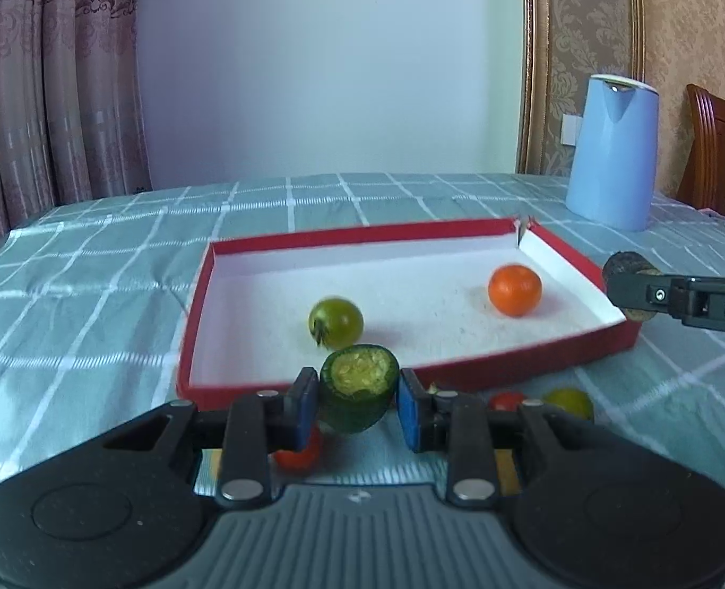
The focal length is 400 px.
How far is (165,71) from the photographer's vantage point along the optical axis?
103.1cm

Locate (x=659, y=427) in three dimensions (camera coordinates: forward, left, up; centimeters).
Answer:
(18.2, -18.2, -8.4)

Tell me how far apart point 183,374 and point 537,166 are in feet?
3.591

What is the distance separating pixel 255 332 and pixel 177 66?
1.188 metres

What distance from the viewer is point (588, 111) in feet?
1.624

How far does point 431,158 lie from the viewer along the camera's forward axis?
1143mm

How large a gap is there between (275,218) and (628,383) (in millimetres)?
417

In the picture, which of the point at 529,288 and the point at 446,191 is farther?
the point at 446,191

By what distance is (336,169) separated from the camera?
3.873ft

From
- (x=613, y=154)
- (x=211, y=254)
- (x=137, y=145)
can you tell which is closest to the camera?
(x=211, y=254)

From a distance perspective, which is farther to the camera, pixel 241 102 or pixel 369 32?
pixel 241 102

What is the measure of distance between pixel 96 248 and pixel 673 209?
3.369 ft

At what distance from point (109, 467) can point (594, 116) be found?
2.157ft

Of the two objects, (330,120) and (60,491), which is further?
(330,120)

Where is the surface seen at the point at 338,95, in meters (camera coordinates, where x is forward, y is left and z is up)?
(1.068, 0.071, 0.589)

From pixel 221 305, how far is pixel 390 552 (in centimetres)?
27.8

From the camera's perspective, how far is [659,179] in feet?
3.306

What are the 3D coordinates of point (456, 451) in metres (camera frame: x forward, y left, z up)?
(0.075, -0.019, -0.032)

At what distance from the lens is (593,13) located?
0.774 metres

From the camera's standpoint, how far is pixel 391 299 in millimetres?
314

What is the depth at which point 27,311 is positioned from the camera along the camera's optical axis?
27.7 centimetres

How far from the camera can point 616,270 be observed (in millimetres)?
186

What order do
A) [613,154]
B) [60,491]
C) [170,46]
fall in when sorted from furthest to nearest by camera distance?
1. [170,46]
2. [613,154]
3. [60,491]
